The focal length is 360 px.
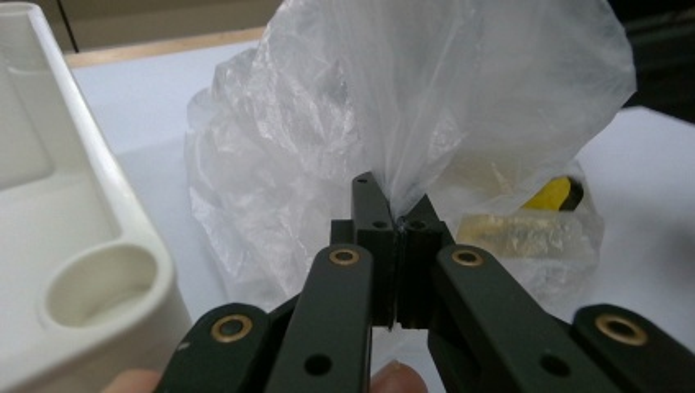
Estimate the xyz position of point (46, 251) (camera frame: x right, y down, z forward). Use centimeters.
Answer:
(-13.2, 2.4, 15.5)

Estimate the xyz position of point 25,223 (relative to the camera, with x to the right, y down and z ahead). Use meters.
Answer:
(-0.152, 0.013, 0.166)

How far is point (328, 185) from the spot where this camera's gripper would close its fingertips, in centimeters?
3.9

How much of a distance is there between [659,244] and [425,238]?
177 mm

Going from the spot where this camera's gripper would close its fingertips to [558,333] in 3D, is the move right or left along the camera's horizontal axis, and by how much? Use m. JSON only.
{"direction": "right", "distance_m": 0.022}

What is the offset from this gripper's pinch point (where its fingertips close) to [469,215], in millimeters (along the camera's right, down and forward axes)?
(43, 1, 41)

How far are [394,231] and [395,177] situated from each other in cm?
2.0

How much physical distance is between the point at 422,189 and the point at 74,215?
170 millimetres

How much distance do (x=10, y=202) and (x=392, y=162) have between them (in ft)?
0.643

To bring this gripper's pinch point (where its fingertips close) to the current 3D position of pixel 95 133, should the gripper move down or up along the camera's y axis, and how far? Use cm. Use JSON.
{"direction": "up", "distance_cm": 2.3}

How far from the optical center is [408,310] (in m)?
0.085

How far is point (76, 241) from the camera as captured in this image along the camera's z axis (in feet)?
0.523

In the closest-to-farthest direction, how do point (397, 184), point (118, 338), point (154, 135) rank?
point (118, 338) → point (397, 184) → point (154, 135)

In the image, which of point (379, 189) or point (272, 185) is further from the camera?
point (272, 185)

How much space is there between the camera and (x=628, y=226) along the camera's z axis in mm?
191

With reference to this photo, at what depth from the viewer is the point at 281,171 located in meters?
0.171

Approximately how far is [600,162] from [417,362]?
8.02 inches

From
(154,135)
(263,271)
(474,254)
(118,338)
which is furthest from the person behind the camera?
(154,135)

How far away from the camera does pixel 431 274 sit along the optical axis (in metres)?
0.078

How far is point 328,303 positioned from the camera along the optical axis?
2.37 inches

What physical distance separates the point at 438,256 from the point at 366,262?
0.016 meters

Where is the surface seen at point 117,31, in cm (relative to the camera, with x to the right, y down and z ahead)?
(-79.0, -56.6, 121.0)

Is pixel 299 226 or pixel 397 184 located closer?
pixel 397 184

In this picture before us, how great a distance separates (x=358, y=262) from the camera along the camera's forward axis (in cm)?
7.2

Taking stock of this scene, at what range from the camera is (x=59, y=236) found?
0.529 feet

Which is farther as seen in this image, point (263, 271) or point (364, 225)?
point (263, 271)

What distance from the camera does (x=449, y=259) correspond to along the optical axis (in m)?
0.074
